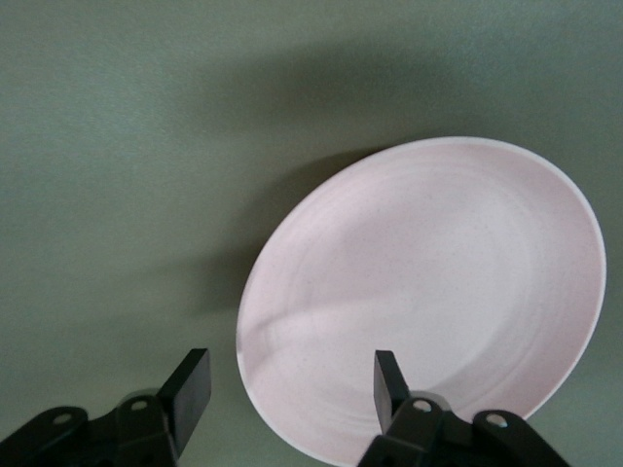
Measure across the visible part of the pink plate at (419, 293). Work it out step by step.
Real size ≈ 18.6 cm
Opposite edges: (236, 343), (603, 244)
Apparent size = √((603 − 236)² + (343 − 244)²) = 380 px
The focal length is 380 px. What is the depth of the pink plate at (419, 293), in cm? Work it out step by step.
Distance = focal length × real size / apparent size = 380 × 18.6 / 380 = 18.6 cm
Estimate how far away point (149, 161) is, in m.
0.17
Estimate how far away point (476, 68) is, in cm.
16.9
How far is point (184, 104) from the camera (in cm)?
15.9
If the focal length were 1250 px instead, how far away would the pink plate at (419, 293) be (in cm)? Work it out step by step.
Distance = focal length × real size / apparent size = 1250 × 18.6 / 380 = 61.2 cm
